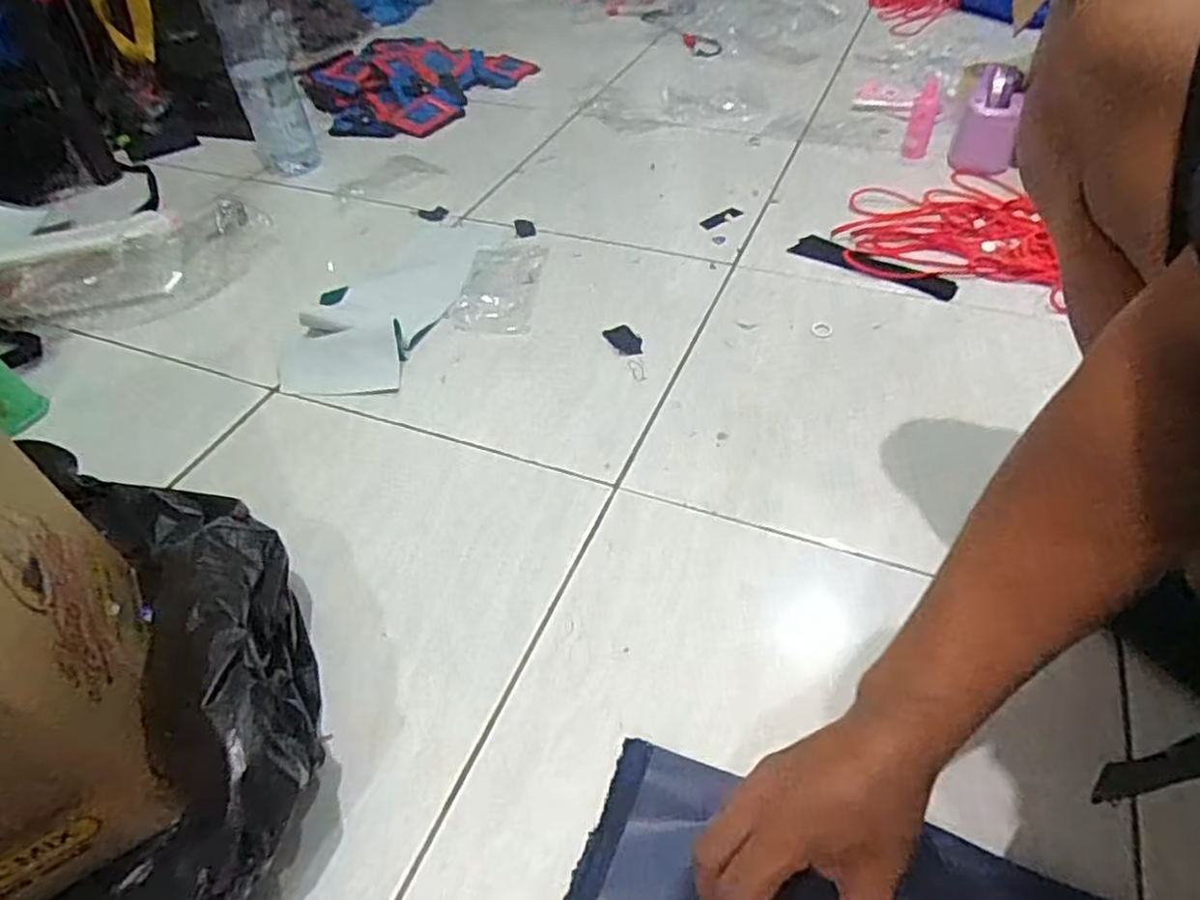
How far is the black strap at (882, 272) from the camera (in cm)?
87.8
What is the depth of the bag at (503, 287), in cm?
85.9
